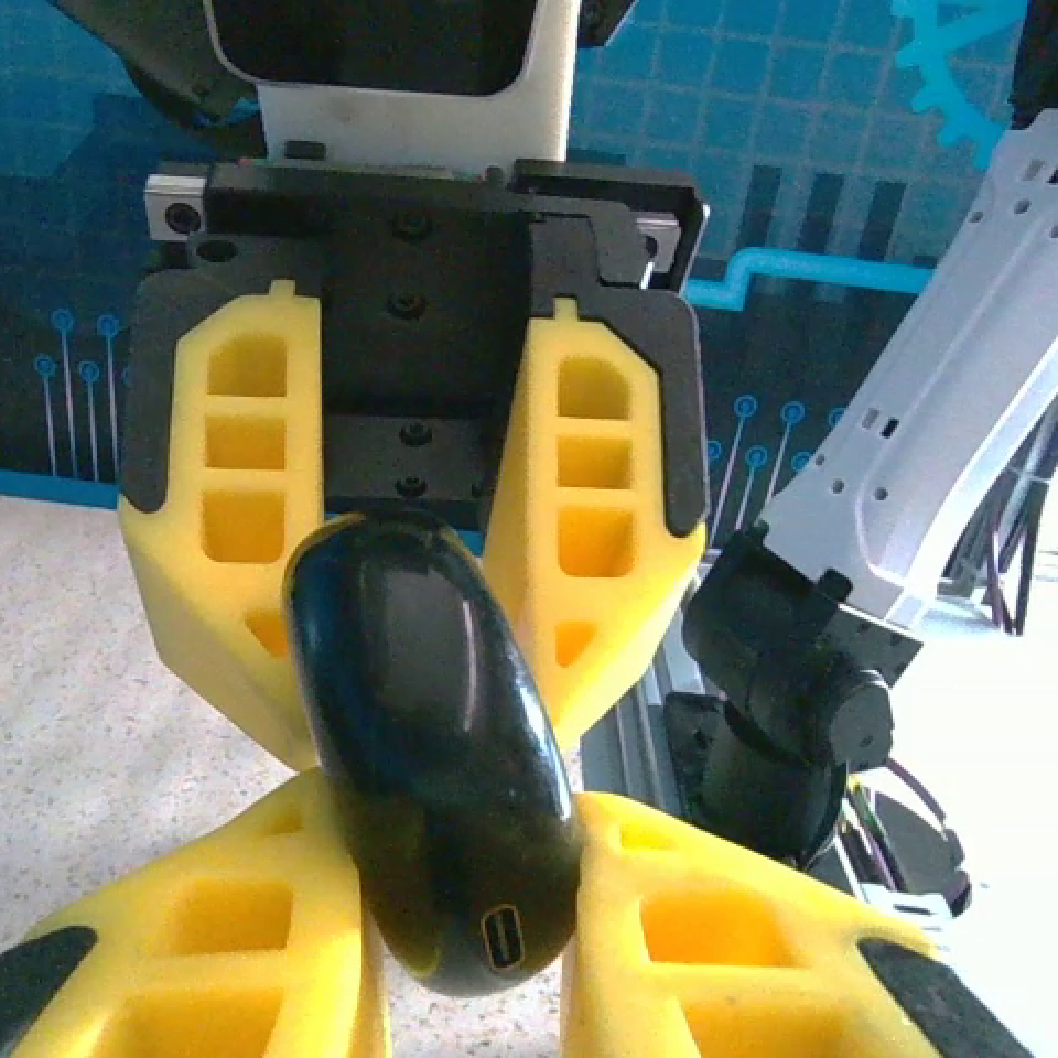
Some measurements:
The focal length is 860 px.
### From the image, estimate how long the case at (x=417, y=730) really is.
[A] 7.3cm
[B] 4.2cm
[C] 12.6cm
B

